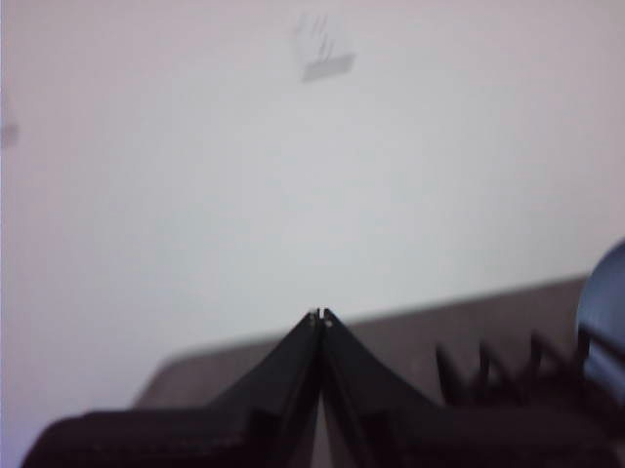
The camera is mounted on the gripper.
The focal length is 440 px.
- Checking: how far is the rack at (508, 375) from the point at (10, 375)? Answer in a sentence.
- The 3D distance between the rack at (508, 375) and the point at (10, 375) comes to 92.7 centimetres.
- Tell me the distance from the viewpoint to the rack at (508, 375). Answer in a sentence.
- From the lens, the rack at (508, 375) is about 53.9 centimetres away.
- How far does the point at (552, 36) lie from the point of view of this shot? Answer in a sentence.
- The estimated depth of the point at (552, 36) from the camera is 75.7 centimetres.
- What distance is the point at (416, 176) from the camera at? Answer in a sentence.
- From the lens, the point at (416, 176) is about 80.9 centimetres away.
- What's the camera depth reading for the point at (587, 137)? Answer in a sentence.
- The photo places the point at (587, 137) at a depth of 78.7 centimetres.
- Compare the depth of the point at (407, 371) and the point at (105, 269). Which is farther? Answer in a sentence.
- Checking the point at (407, 371) against the point at (105, 269), the farther from the camera turns out to be the point at (105, 269).
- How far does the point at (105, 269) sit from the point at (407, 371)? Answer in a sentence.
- Measured point to point, the point at (407, 371) and the point at (105, 269) are 58.8 centimetres apart.
